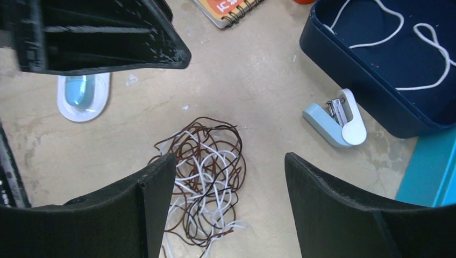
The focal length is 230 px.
Are my finger tips less than 200mm off from the navy tray at (403, 64)? (Y/N)
Answer:
N.
